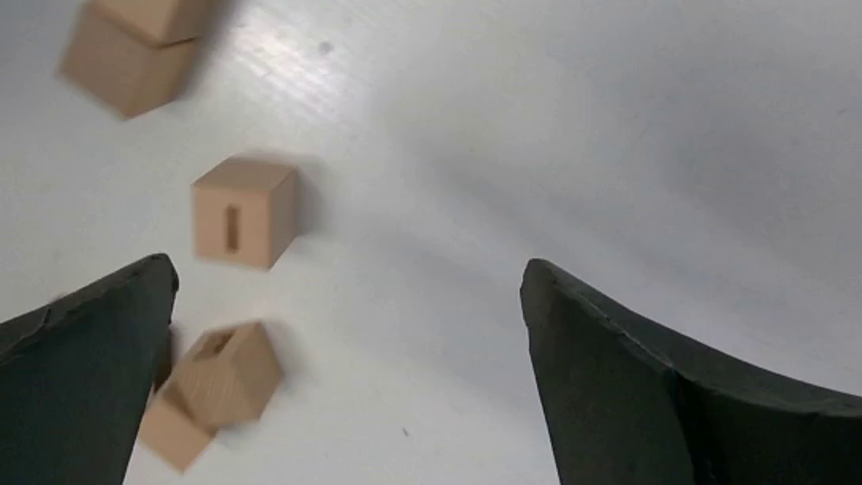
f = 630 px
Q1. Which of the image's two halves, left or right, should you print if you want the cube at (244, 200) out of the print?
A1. right

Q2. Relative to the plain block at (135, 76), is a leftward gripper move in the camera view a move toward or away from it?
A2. toward

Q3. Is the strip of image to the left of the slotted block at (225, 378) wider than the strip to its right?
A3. no

